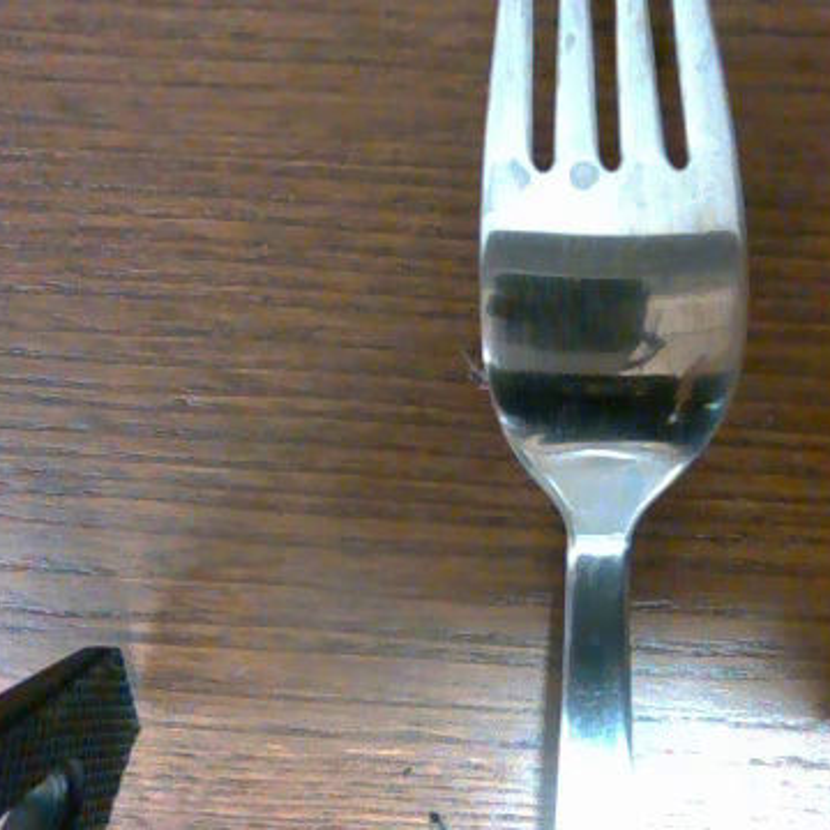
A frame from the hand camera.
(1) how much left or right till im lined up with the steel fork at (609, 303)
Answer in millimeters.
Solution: Right: 14 millimeters.
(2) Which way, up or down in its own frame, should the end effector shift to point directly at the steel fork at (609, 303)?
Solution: Up.
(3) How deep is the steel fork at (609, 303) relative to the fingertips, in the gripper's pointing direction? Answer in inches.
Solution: Roughly 0.2 inches.
